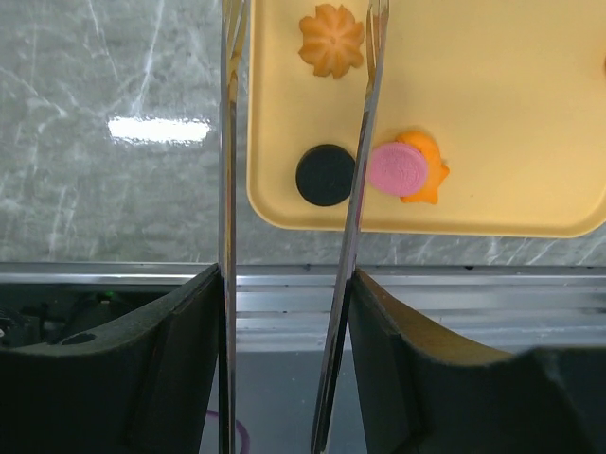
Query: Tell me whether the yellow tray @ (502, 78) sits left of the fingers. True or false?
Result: False.
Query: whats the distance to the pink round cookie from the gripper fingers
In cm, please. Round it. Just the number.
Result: 15
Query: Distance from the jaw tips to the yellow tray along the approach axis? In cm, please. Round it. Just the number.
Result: 17
